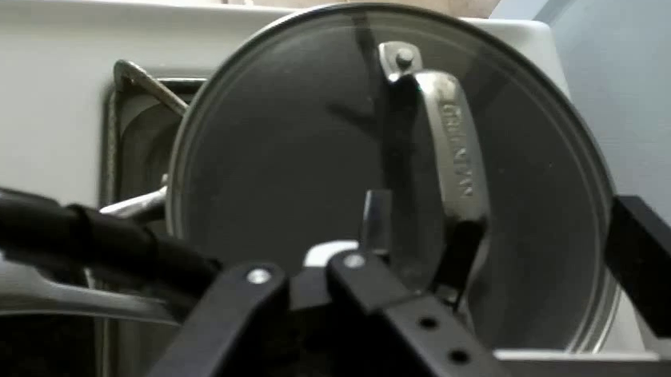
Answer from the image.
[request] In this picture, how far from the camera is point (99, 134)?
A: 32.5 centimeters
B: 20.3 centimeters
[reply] A
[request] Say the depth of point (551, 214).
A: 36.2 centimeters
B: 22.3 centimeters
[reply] B
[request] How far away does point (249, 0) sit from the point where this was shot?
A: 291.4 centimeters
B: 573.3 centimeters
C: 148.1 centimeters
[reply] C
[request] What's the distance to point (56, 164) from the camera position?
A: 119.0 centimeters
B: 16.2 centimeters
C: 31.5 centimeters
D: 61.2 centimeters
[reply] C
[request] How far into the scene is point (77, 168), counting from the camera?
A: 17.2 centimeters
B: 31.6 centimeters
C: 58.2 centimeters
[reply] B
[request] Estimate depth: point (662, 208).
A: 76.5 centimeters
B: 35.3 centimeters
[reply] B
